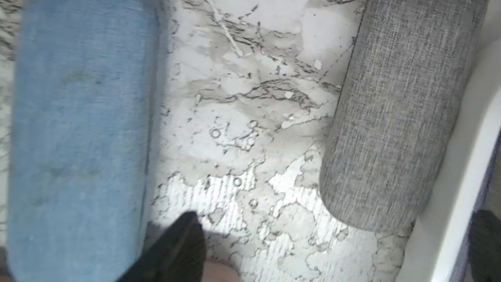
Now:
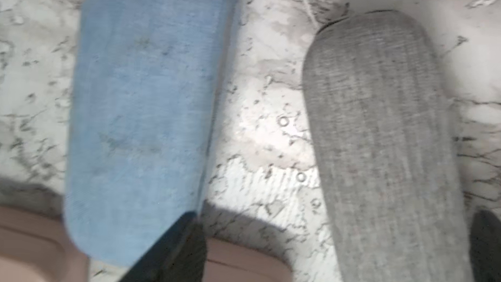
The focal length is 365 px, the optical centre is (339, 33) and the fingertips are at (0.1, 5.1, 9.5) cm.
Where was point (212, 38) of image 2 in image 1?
[140, 64]
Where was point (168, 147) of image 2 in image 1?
[107, 167]
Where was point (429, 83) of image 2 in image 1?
[335, 79]
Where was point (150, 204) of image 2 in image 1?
[94, 226]
